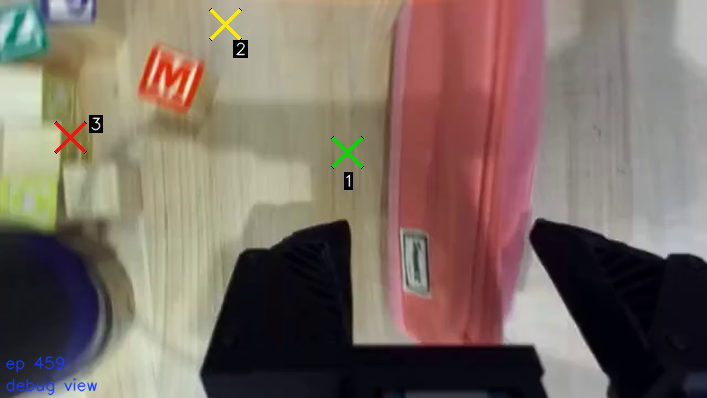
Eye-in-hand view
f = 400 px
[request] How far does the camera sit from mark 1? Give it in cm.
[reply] around 25.8cm
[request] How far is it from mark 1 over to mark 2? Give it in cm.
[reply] around 10.9cm
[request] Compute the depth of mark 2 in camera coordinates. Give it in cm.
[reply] around 25.0cm
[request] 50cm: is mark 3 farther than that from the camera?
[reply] no
